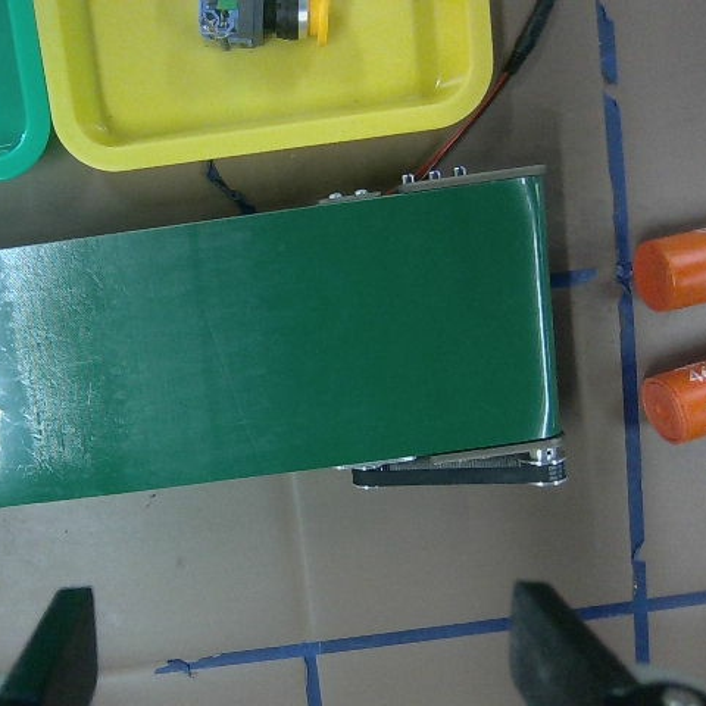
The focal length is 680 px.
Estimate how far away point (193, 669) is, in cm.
49.8
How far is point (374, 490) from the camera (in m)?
0.48
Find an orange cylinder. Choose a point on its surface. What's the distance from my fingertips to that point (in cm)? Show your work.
Where the fingertips would meet: at (300, 603), depth ≈ 16.0 cm
Orange cylinder: at (675, 265), depth ≈ 42.8 cm
Forward = object depth - fingertip depth = 42.8 - 16.0 = 26.8 cm
Right of the fingertips ≈ 25.6 cm
Down from the fingertips ≈ -11.3 cm
Total distance = √(forward² + right² + down²) = √(26.8² + 25.6² + (-11.3)²) = 38.7 cm
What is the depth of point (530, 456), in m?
0.40
